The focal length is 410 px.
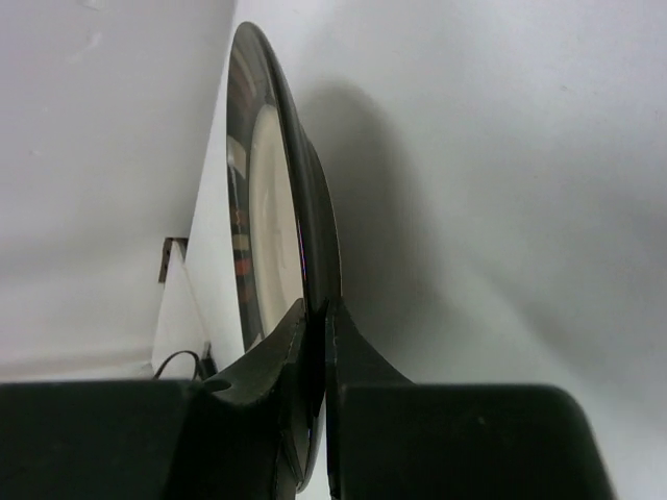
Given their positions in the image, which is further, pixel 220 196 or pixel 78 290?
pixel 78 290

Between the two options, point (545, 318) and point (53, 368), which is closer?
point (545, 318)

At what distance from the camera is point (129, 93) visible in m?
0.440

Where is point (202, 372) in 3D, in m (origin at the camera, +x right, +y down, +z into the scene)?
(-0.152, 0.136, 0.468)

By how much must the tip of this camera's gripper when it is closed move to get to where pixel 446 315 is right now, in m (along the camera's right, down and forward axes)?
(0.055, 0.009, 0.037)

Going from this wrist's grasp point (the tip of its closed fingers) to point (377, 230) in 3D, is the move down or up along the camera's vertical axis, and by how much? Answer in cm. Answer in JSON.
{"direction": "up", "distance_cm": 3.1}

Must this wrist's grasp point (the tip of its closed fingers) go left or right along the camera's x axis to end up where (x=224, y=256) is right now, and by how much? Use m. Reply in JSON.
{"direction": "left", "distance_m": 0.111}

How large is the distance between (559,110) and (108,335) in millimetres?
711

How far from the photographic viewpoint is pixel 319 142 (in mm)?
274

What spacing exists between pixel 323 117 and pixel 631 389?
0.710 feet

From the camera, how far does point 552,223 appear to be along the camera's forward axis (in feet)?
0.480

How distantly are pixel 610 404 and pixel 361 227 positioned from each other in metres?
0.143

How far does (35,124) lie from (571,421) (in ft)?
1.743

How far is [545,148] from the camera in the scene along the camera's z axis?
0.148 metres

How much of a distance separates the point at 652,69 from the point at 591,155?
28 mm

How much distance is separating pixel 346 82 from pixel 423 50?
62 mm

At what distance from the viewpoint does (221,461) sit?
4.1 cm

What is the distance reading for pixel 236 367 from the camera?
8.5 cm

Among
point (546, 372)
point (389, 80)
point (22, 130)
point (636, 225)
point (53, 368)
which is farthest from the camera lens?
point (53, 368)

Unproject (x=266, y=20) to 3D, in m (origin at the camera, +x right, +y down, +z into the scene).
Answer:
(-0.058, -0.195, 0.343)

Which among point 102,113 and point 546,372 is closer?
point 546,372

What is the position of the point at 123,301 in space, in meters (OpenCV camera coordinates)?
(-0.326, 0.075, 0.630)

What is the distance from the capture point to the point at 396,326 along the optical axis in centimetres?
21.3

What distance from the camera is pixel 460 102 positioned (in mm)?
178

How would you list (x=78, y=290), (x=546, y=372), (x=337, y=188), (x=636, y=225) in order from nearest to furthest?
(x=636, y=225) < (x=546, y=372) < (x=337, y=188) < (x=78, y=290)

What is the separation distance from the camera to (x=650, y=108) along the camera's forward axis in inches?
4.78

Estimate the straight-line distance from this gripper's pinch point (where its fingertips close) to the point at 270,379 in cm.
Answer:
7.3
